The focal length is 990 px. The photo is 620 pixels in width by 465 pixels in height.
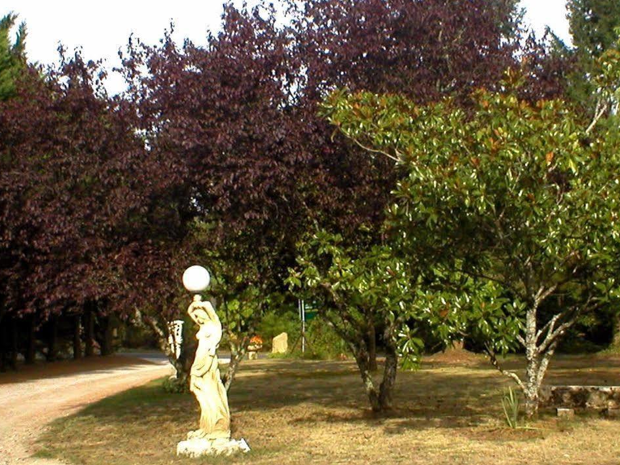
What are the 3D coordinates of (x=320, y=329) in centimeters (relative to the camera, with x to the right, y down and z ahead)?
(35, 310, 3166)

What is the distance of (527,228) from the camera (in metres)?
11.2

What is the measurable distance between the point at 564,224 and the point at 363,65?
12.1 feet

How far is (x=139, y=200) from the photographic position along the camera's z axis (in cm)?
1298

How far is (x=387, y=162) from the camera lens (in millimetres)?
13085

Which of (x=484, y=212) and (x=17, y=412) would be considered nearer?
(x=484, y=212)

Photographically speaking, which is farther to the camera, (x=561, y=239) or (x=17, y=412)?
(x=17, y=412)

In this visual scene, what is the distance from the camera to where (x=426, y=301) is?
10.9 metres

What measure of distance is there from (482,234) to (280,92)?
325cm

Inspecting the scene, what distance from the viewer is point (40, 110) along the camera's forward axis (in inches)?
599

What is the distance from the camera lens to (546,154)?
10812 mm

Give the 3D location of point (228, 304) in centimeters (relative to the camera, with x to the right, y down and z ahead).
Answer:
(-110, 97, 1352)

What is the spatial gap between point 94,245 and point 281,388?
807 cm

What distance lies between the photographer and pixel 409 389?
63.2ft

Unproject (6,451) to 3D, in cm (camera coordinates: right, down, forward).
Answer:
(-375, 271, 1267)

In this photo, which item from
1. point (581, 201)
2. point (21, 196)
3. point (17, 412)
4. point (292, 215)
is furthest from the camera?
point (17, 412)

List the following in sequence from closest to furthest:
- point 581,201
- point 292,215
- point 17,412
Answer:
point 581,201
point 292,215
point 17,412

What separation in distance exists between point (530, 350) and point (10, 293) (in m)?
10.5

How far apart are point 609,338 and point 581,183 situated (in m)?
25.8

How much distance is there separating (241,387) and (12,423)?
5.98 m

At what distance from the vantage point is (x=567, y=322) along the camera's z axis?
484 inches

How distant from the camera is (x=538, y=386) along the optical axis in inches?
495

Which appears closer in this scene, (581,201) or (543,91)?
(581,201)
